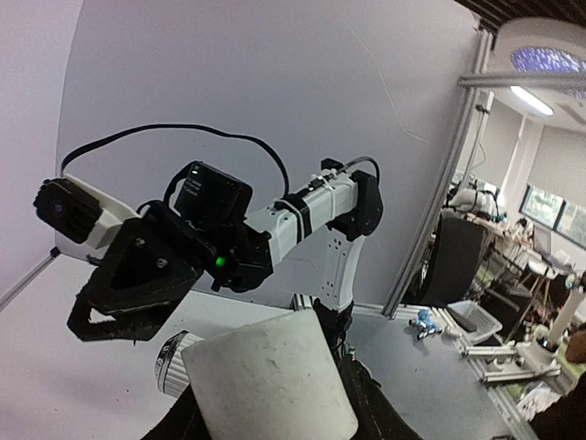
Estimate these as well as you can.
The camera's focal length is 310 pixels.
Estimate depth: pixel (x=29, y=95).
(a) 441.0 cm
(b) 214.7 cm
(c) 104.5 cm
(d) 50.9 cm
d
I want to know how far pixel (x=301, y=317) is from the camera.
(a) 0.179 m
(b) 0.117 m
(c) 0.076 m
c
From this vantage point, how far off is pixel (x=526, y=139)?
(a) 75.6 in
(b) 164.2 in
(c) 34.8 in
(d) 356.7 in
b
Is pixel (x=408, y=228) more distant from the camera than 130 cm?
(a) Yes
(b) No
b
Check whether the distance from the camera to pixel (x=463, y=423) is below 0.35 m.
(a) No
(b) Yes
a
